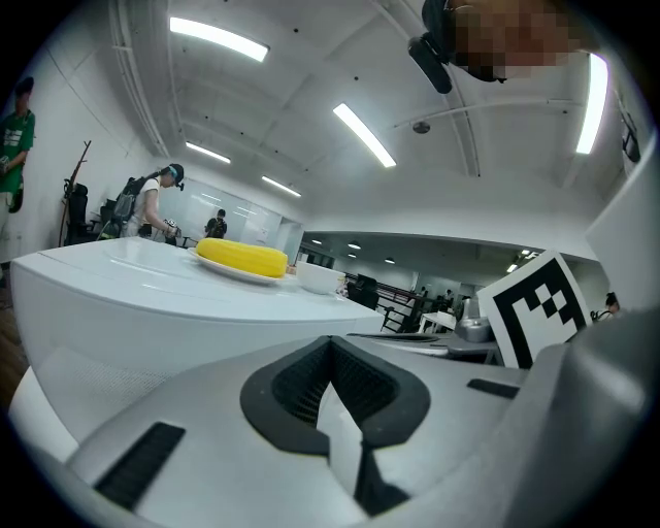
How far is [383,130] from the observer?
219.5 centimetres

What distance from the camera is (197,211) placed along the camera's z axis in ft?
11.519

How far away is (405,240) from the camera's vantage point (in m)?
4.303

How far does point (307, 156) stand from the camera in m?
3.670

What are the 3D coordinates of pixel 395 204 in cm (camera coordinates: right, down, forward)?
(144.6, -124.5, 314.0)

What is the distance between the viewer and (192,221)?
3.440 m

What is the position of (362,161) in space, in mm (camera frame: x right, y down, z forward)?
(778, -2353, 3241)

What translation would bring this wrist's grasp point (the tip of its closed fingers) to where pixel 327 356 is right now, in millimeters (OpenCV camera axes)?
(-9, 11, -13)

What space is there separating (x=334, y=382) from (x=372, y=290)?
1906 mm

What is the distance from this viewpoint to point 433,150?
6.955ft

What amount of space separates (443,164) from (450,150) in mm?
401

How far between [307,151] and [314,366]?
447.0 centimetres

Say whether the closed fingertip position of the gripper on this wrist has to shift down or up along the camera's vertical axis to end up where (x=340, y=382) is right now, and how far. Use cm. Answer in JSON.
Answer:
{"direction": "down", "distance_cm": 2.6}

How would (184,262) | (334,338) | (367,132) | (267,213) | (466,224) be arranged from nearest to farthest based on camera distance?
(334,338), (184,262), (367,132), (466,224), (267,213)

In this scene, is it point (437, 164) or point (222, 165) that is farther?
point (222, 165)

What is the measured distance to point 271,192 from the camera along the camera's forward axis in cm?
479.6

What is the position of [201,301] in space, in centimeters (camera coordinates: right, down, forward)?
(-11.4, 3.6, 11.4)

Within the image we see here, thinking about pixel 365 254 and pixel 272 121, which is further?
pixel 365 254

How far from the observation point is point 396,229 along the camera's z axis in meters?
3.048

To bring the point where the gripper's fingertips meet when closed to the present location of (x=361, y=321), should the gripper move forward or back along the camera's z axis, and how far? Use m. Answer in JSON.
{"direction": "forward", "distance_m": 0.117}

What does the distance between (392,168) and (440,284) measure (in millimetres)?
3423

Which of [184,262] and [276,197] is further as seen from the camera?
[276,197]

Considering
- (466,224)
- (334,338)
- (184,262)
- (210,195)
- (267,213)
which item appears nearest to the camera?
(334,338)

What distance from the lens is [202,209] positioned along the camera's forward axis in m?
3.600

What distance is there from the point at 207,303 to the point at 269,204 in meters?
5.415

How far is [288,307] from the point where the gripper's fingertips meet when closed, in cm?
8.9

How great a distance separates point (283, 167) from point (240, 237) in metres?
2.579
